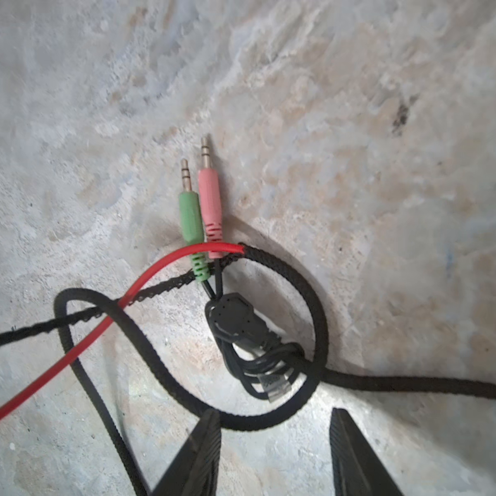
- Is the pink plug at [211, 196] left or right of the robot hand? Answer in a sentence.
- The pink plug at [211, 196] lies to the gripper's left.
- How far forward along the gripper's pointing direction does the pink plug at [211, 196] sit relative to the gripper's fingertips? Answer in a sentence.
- The gripper's remaining advance to be level with the pink plug at [211, 196] is 0.05 meters.
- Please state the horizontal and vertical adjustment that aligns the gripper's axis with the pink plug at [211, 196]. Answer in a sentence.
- The alignment correction needed for the pink plug at [211, 196] in the gripper frame is 0.02 meters left and 0.06 meters up.
